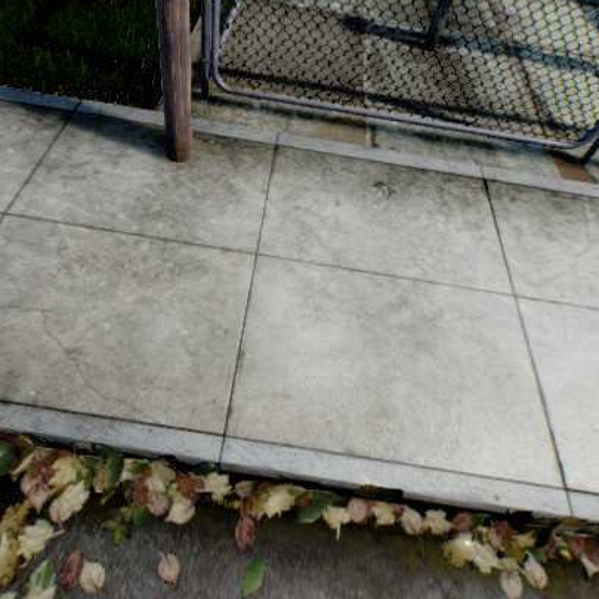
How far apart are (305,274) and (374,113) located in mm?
1994

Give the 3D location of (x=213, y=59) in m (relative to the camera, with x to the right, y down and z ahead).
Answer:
(-0.77, -2.15, 4.06)

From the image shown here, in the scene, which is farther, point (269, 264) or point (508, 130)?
point (508, 130)

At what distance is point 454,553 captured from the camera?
8.83ft

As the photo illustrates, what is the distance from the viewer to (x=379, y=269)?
353 centimetres

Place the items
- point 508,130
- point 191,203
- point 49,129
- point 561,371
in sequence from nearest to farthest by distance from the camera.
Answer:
point 561,371 → point 191,203 → point 49,129 → point 508,130

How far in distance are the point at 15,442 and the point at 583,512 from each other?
311 centimetres

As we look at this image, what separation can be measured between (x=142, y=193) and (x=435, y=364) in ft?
8.16

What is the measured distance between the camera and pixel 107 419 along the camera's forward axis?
2.58 m

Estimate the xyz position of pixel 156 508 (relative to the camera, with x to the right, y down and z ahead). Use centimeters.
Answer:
(-77, 110, 255)

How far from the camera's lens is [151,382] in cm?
274

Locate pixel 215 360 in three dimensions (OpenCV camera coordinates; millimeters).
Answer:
(-522, 362, 2894)

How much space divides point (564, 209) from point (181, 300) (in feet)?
11.3

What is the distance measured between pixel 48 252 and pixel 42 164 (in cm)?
94

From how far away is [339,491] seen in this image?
2.78m

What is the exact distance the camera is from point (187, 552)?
8.13 feet

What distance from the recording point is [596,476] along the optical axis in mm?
2886

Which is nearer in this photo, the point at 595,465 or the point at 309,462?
the point at 309,462

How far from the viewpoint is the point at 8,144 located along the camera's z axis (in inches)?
145

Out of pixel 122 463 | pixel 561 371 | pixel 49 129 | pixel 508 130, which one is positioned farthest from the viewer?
pixel 508 130

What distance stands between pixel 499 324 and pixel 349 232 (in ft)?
4.10

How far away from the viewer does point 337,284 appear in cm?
339

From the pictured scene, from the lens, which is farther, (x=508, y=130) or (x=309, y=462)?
(x=508, y=130)
